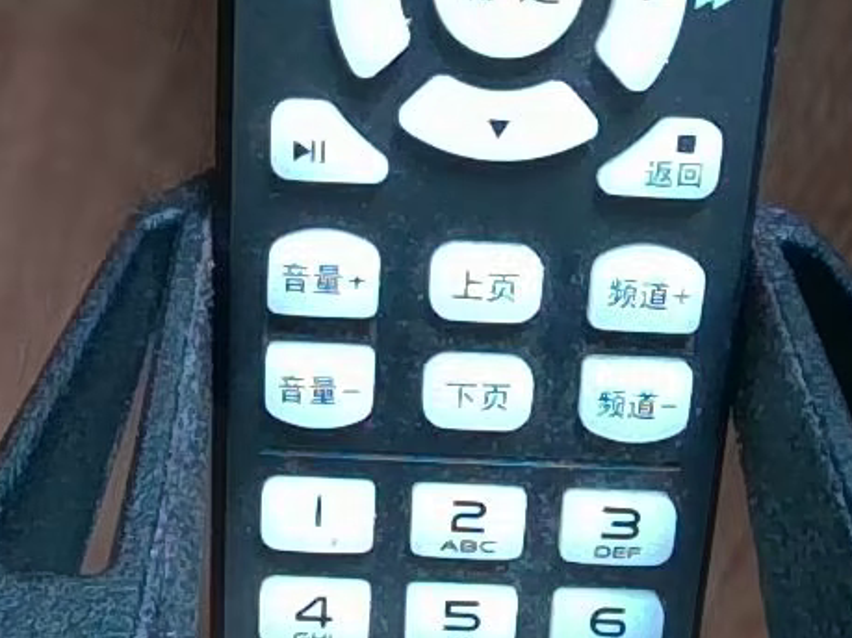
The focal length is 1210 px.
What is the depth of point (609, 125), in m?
0.107
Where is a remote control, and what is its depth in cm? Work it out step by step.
Position in the image: (513, 4)
Edge pixels: (218, 236), (745, 243)
Apparent size = √((745 - 218)² + (243 - 236)²) = 527 px
Physical size ≈ 4.8 cm
Distance = focal length · physical size / apparent size = 1210 · 4.8 / 527 = 11.0 cm
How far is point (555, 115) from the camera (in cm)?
10.7
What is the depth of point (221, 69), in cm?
10.8
